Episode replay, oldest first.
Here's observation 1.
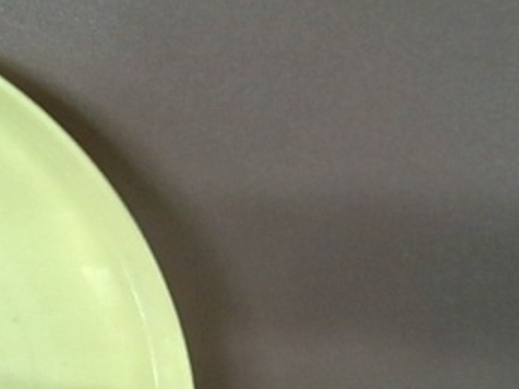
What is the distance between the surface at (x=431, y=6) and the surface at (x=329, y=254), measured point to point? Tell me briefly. Straight line: 2.2 inches.
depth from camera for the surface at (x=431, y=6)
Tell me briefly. Close to 5.9 inches.
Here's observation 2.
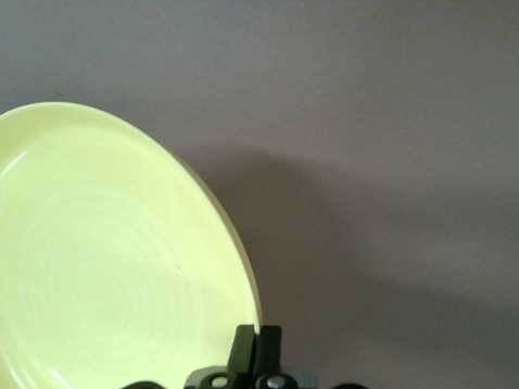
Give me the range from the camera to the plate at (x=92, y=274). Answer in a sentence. It's about 8.2 inches away.
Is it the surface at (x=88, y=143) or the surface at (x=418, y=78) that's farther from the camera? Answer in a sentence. The surface at (x=418, y=78) is deeper.
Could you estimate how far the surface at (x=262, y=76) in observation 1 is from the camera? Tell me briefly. Roughly 6.0 inches.
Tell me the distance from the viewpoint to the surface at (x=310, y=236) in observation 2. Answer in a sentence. It's roughly 11.2 inches from the lens.
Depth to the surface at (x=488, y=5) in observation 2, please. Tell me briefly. 9.3 inches or so.
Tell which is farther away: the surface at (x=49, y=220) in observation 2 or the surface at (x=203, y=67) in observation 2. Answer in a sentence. The surface at (x=203, y=67) in observation 2 sits farther back.
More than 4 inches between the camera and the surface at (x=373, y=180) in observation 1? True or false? true
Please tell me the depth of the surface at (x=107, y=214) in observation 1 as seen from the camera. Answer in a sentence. It's about 5.9 inches away.
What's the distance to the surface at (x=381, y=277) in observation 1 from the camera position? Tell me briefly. Approximately 6.2 inches.
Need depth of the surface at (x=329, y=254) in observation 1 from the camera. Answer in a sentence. Its depth is about 6.2 inches.
